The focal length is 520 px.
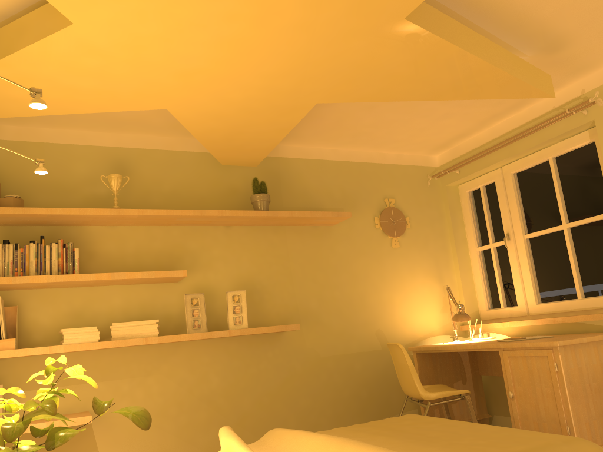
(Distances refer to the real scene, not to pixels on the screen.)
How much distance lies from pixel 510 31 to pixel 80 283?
287 centimetres

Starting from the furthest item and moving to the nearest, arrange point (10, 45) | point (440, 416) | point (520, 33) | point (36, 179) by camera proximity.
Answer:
point (440, 416) > point (36, 179) > point (520, 33) > point (10, 45)

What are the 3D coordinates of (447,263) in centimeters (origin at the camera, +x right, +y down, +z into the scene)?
(130, 33, 464)

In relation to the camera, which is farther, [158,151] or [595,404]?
[158,151]

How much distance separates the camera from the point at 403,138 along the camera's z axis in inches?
170

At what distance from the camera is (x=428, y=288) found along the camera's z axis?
449cm

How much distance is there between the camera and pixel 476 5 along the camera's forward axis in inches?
102

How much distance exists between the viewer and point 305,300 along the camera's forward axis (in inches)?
156

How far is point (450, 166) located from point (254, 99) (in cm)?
250

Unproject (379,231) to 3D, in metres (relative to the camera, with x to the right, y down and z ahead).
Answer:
(0.66, 0.05, 4.41)

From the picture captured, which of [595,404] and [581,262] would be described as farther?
[581,262]

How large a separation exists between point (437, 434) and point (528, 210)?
2485 mm

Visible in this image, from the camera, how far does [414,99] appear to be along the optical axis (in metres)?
3.01

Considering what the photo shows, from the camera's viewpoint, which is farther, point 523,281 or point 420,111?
point 523,281

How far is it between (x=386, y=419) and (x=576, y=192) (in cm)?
225

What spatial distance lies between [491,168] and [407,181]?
709 millimetres

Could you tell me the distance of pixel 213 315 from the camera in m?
3.65

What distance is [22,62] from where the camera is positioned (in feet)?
7.34

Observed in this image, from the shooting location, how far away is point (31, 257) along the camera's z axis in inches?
119

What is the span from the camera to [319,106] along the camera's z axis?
3.56 meters

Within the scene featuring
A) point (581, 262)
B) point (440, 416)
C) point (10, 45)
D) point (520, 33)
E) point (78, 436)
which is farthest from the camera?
point (440, 416)

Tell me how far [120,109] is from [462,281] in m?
3.20

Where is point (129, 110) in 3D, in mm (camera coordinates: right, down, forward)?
(-917, -616, 2781)
